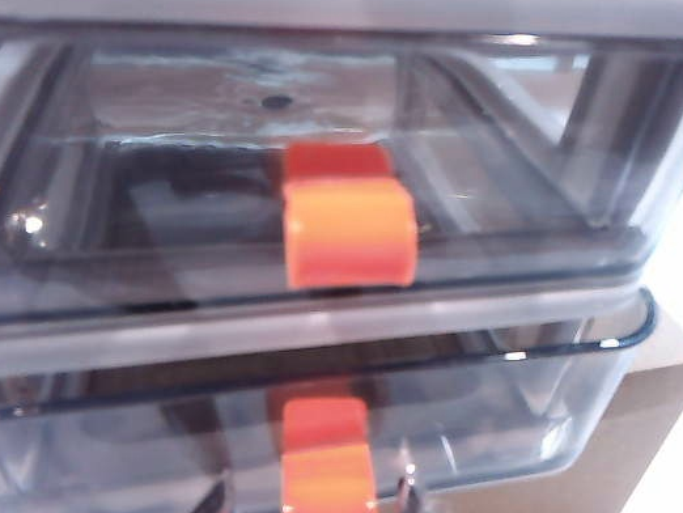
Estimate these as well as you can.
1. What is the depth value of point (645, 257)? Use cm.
11 cm
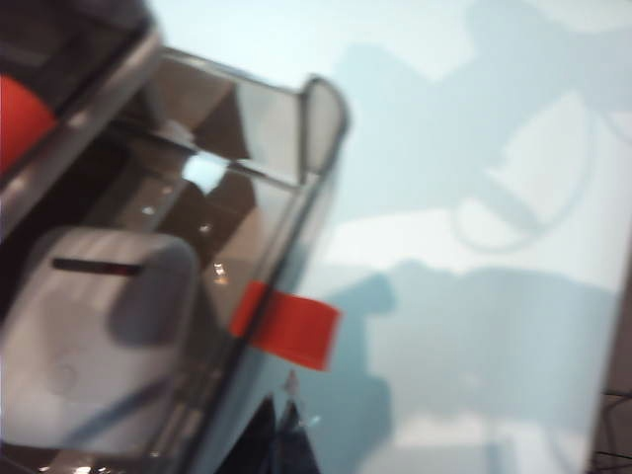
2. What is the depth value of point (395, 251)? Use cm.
26 cm
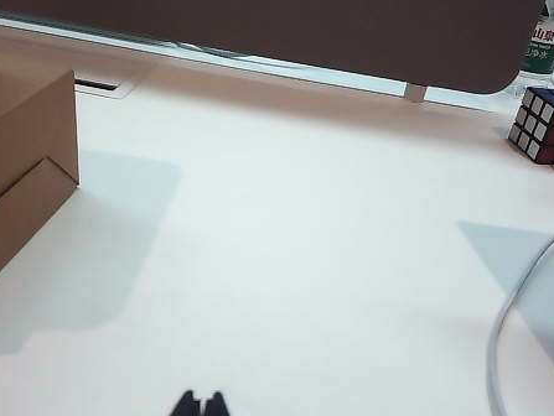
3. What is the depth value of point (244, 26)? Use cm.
63 cm
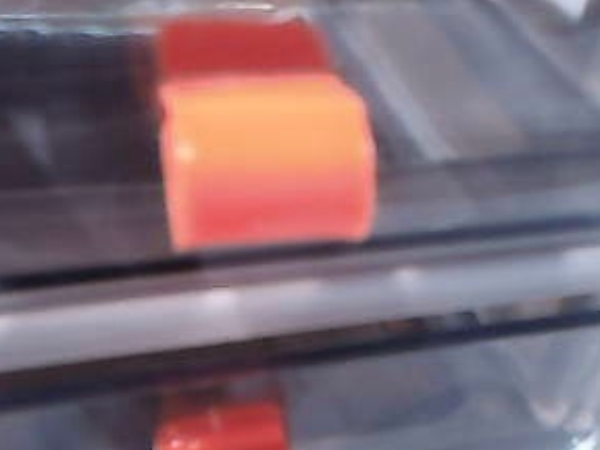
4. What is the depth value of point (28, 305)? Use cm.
9 cm
